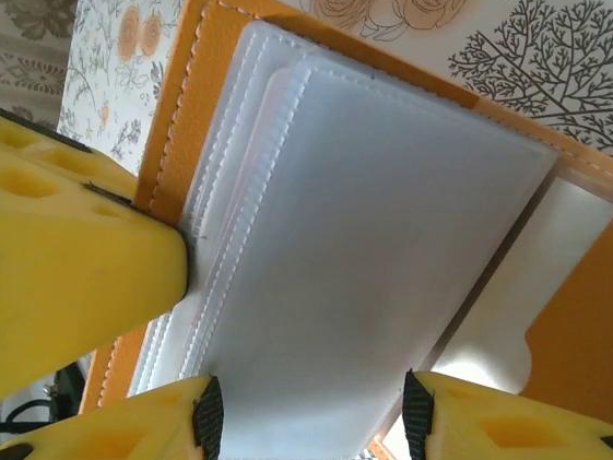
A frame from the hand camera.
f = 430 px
> What's the straight distance from point (402, 78) over to point (77, 215)?
A: 1 inch
B: 2 inches
B: 2 inches
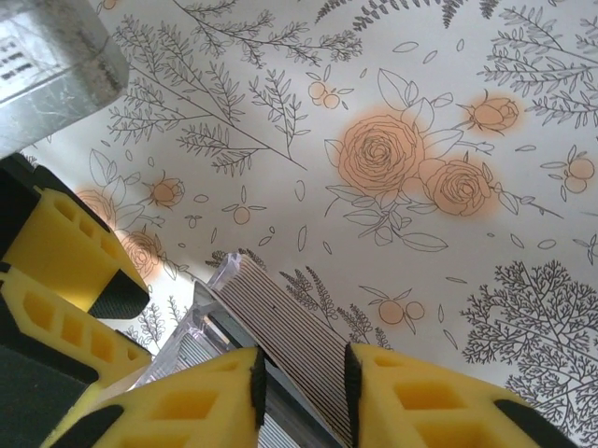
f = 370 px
> What's the straight distance from point (265, 193) over to point (336, 368)?
A: 4 inches
B: 2 inches
A: 4 inches
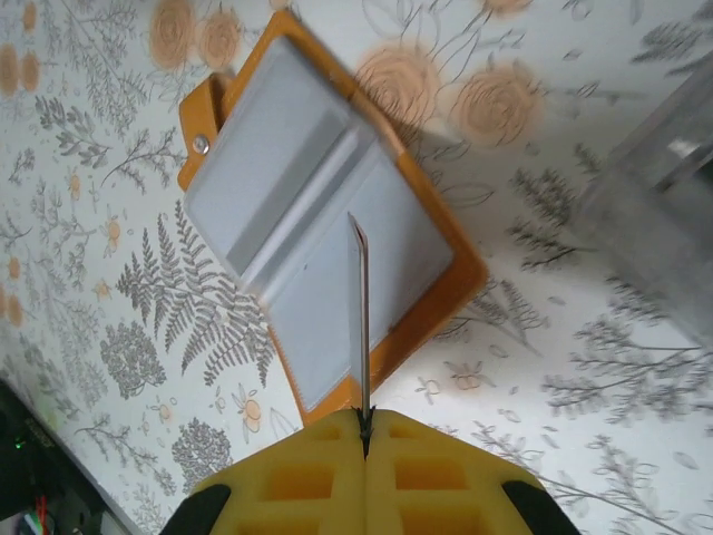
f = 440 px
> What's the straight distance from point (573, 120) over to point (593, 204)?
A: 1 inch
B: 7 inches
C: 2 inches
D: 4 inches
A: 1 inch
